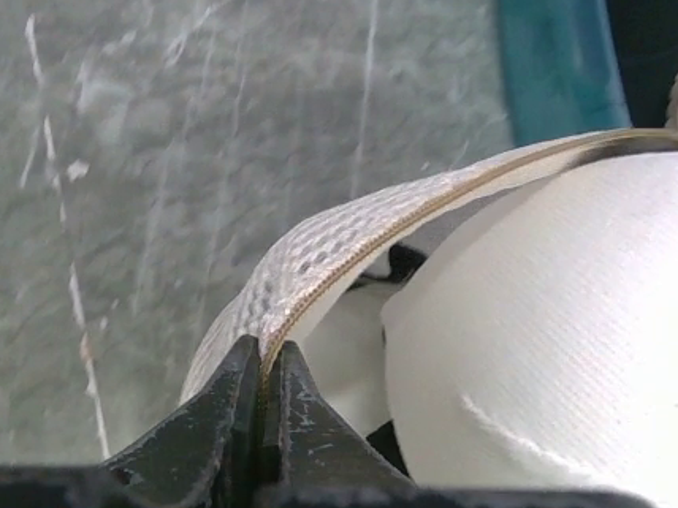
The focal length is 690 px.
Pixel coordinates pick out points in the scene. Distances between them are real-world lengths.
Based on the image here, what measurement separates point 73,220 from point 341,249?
6.19 inches

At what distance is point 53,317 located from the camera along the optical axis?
24.6 centimetres

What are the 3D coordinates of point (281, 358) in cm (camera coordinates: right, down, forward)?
(-1.1, 1.9, 12.5)

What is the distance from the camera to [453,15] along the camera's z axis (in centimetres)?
43.9

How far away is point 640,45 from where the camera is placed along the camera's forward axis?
508 millimetres

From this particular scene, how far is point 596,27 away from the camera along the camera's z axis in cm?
38.1

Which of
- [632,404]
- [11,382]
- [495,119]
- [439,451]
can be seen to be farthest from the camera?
[495,119]

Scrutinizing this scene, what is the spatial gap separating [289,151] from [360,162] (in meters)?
0.05

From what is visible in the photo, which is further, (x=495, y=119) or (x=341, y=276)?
(x=495, y=119)

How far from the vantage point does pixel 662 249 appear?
0.14 meters

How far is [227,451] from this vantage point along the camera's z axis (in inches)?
3.28

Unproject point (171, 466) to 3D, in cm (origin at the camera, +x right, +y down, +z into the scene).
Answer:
(-2.0, 2.5, 7.8)

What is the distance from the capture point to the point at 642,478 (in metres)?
0.13

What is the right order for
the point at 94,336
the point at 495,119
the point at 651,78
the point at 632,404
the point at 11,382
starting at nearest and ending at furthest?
the point at 632,404 → the point at 11,382 → the point at 94,336 → the point at 495,119 → the point at 651,78

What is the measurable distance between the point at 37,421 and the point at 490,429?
0.17 m

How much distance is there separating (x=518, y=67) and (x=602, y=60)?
0.248 ft

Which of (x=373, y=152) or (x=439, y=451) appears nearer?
(x=439, y=451)

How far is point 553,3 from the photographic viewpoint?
1.292 ft

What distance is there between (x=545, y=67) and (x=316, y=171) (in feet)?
0.54

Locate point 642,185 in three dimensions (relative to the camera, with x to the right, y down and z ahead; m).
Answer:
(0.063, -0.014, 0.147)

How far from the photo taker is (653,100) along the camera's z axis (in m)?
0.53

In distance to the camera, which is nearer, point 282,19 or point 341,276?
point 341,276

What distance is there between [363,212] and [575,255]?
0.05m
